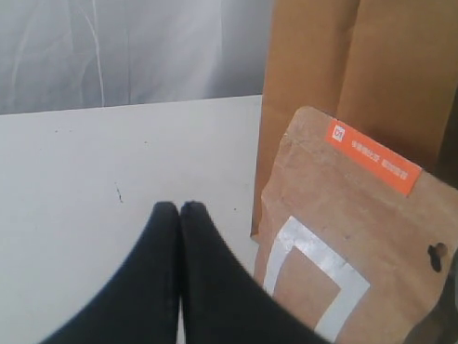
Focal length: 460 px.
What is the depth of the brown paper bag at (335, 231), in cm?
25.4
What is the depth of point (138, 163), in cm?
57.7
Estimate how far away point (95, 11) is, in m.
0.764
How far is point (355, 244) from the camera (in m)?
0.251
